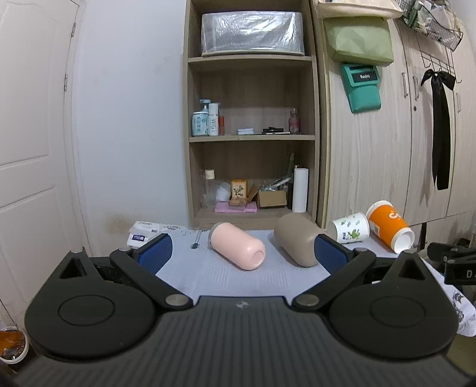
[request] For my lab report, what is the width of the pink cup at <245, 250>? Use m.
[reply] About 0.058 metres
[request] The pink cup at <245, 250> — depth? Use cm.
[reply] About 36.3 centimetres
